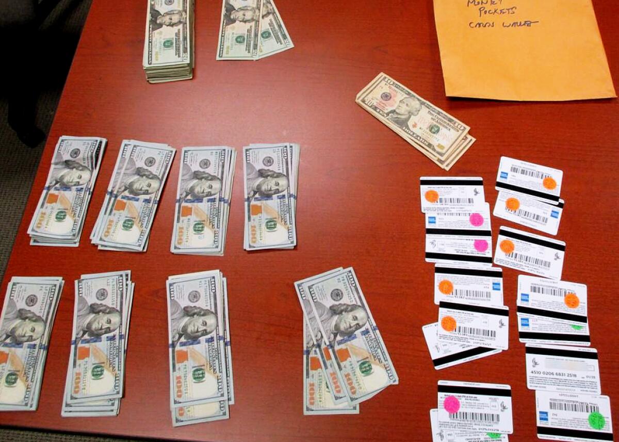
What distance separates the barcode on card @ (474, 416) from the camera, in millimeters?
Approx. 744 mm.
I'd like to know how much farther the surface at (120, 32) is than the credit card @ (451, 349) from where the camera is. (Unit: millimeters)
Approx. 206 mm.
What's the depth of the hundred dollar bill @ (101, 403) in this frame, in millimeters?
Approx. 755 mm.
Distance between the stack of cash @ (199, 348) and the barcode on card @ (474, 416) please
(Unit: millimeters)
Approx. 338 mm.
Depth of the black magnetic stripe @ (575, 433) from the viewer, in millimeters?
Approx. 737 mm.
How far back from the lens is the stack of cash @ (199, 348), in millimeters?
Approx. 782 mm.
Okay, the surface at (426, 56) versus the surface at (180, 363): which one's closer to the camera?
The surface at (180, 363).
